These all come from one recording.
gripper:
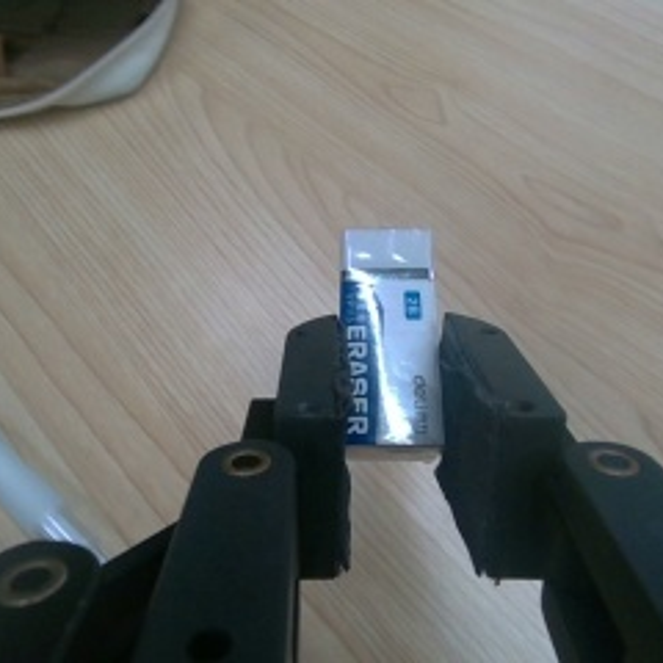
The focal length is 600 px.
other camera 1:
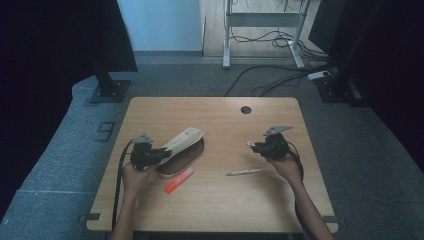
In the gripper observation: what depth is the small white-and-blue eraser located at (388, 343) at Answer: 0.093 m
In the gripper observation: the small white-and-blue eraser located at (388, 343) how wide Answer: 0.015 m
